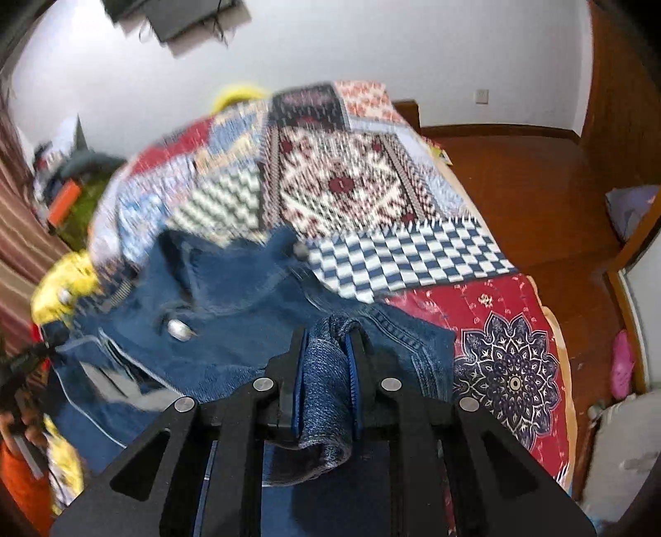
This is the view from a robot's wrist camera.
Question: Between point column 243, row 207 and point column 465, row 329, what's the distance (metres)? Leave out the unit.
Answer: 0.289

Question: Point to the bedspread, then give the depth in metres.
Answer: column 343, row 182, 0.338 metres

Question: Any wooden floor in view? Return a boolean.
Answer: true

Question: What's the depth to point column 144, row 324 (metres)? Leave out the unit.
Answer: 0.207

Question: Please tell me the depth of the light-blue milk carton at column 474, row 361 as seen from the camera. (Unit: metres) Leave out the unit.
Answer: can't see any light-blue milk carton

